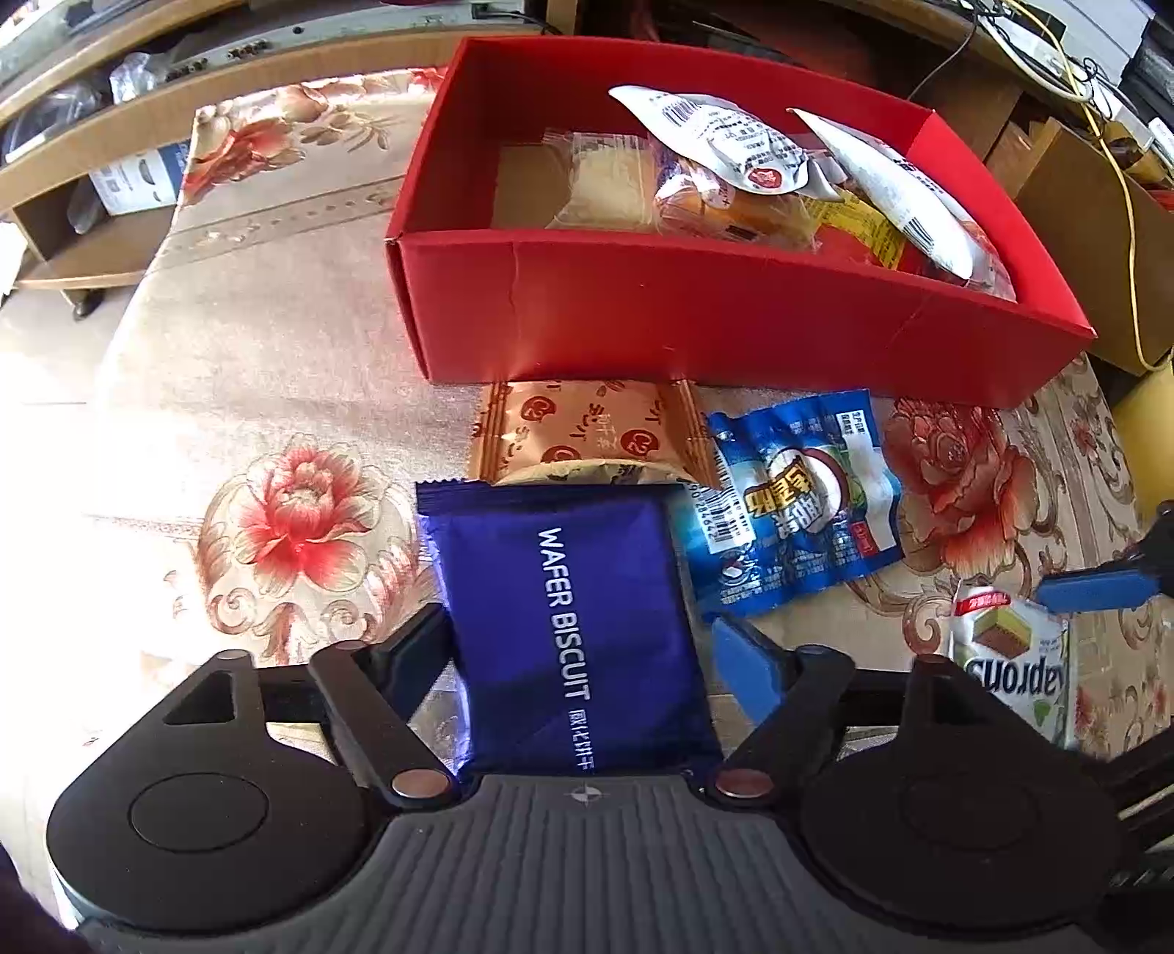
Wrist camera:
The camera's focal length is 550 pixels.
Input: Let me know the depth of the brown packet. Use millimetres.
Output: 169
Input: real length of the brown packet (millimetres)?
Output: 76
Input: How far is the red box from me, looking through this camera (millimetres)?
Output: 154
